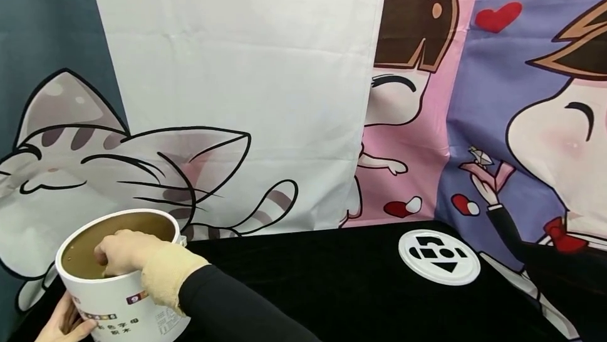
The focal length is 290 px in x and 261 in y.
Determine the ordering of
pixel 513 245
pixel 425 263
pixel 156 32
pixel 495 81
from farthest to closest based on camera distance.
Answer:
pixel 425 263, pixel 513 245, pixel 495 81, pixel 156 32

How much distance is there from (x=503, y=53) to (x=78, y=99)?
32.58 inches

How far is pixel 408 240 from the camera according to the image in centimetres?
79.9

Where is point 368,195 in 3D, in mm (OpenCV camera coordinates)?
(182, 76, 838)

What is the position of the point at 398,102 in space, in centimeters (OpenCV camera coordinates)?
(20.6, -16.5, 63.7)

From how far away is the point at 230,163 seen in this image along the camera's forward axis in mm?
661

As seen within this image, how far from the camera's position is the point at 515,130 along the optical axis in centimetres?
59.2

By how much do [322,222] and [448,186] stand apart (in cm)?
35.1

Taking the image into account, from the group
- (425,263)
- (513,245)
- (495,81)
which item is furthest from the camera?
(425,263)

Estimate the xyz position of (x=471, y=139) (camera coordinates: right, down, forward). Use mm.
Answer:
(390, -82, 696)

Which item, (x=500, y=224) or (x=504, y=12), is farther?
(x=500, y=224)

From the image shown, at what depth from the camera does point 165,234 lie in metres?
0.59

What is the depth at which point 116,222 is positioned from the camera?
0.55 metres

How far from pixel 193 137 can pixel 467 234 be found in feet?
2.42

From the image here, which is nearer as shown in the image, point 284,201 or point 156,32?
point 156,32

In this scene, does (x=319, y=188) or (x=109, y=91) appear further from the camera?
(x=319, y=188)

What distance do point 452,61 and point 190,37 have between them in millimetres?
543

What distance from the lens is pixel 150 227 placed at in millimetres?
577

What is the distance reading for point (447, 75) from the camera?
0.65 metres

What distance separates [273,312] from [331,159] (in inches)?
16.70

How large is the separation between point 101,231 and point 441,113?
75.4cm

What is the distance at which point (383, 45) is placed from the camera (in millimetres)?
578

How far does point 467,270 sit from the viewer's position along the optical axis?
0.72m
